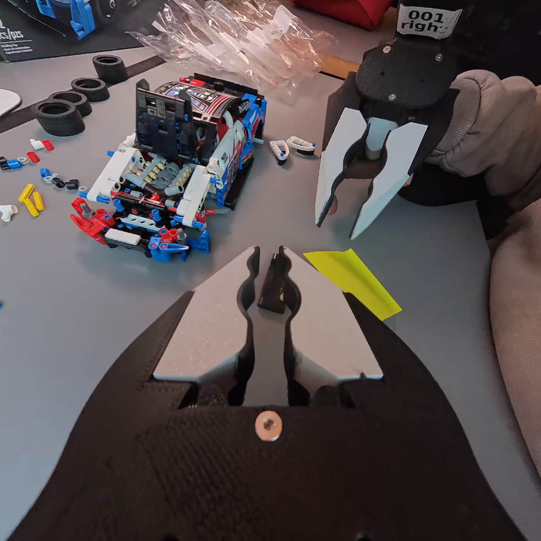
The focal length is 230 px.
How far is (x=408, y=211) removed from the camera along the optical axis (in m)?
0.298

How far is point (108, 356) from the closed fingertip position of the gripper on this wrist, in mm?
133

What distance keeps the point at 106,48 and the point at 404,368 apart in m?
0.659

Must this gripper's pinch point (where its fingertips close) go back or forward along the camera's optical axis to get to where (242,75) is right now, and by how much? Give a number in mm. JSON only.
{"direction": "forward", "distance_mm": 263}

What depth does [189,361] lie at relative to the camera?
2.66 inches

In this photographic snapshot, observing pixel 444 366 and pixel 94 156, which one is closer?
pixel 444 366

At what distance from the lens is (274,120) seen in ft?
1.238

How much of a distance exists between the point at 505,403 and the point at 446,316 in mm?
74

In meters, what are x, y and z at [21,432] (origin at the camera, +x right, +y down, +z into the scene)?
(-0.141, 0.092, 0.128)

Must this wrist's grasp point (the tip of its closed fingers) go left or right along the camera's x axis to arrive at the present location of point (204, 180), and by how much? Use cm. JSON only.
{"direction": "left", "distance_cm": 6.0}

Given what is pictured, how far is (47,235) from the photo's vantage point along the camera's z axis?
0.652ft

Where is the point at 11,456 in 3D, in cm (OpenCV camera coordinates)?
(-14.0, 10.1, 12.3)

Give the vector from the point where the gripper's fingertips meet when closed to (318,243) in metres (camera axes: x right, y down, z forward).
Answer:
(0.052, -0.015, 0.091)

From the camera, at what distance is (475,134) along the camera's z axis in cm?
24.8

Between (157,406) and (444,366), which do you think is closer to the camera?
(157,406)

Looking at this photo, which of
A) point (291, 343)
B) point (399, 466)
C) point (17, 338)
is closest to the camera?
point (399, 466)

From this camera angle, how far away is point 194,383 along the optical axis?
0.063 meters

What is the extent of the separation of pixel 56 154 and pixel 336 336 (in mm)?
351

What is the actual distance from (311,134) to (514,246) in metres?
0.303

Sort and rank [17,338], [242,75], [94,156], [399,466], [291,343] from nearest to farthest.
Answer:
[399,466] < [291,343] < [17,338] < [94,156] < [242,75]

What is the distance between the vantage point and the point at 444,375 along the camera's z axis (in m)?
0.185

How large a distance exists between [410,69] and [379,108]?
3.2 centimetres

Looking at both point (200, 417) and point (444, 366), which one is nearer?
point (200, 417)

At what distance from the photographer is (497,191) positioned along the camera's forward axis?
0.997ft

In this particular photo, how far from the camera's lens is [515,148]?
26.1 cm

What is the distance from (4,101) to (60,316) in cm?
33.0

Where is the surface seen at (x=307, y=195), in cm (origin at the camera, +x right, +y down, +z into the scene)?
(4.7, -9.5, 28.5)
